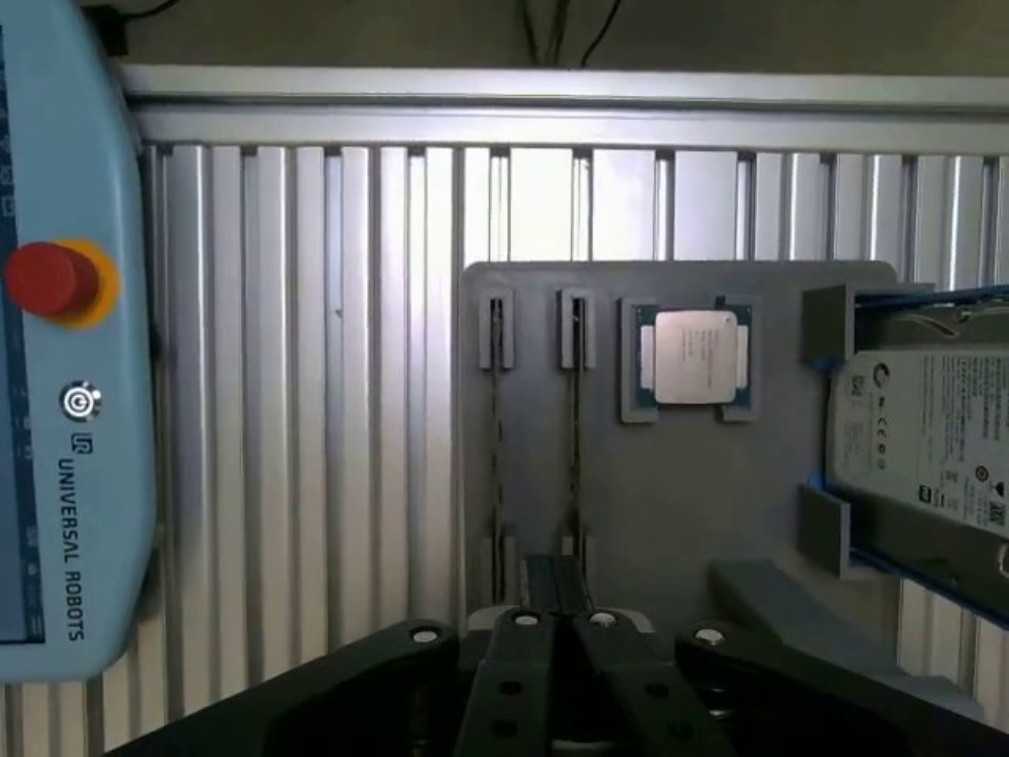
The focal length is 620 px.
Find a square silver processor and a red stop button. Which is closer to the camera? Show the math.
Square silver processor: pixel (696, 354), depth ≈ 28.1 cm
Red stop button: pixel (51, 279), depth ≈ 24.1 cm
Depths: 24.1 < 28.1
Closer: red stop button
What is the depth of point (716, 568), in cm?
29.1
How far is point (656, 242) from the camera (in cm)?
30.2
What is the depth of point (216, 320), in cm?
30.4
